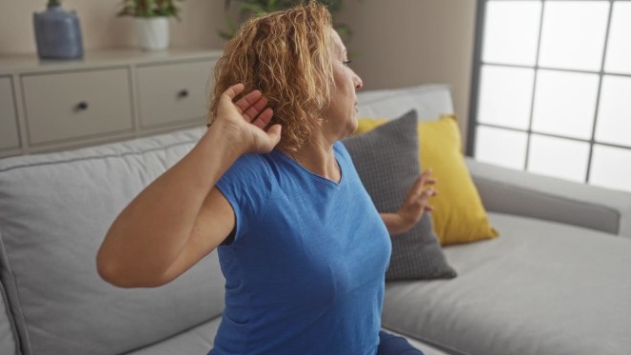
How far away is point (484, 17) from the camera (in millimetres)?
3228

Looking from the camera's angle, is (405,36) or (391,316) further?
(405,36)

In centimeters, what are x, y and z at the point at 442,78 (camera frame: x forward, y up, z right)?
(339, 54, 69)

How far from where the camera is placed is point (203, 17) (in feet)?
12.3

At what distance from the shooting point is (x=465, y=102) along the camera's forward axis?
10.9 feet

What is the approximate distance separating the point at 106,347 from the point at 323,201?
2.12ft

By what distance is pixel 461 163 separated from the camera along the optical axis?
211 cm

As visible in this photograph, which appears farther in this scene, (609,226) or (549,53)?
(549,53)

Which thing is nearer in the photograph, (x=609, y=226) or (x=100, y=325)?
(x=100, y=325)

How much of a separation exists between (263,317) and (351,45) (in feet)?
9.87

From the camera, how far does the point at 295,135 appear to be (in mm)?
1042

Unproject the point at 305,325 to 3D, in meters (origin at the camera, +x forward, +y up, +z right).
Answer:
(1.08, -0.26, -0.02)

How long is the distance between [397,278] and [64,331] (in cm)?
89

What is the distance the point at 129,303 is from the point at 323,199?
0.57 m

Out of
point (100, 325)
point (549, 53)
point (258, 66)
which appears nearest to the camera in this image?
point (258, 66)

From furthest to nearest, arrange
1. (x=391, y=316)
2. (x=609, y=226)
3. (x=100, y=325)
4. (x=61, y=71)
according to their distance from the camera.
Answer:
(x=61, y=71), (x=609, y=226), (x=391, y=316), (x=100, y=325)

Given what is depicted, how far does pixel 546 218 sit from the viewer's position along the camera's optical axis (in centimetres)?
221

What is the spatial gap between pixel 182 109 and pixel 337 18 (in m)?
1.30

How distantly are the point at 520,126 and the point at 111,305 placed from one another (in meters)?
2.49

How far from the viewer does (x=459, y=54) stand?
329 centimetres

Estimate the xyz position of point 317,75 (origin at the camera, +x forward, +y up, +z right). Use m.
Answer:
(1.06, 0.17, 0.00)

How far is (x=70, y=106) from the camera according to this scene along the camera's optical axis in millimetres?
2640

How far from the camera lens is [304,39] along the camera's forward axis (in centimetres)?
104
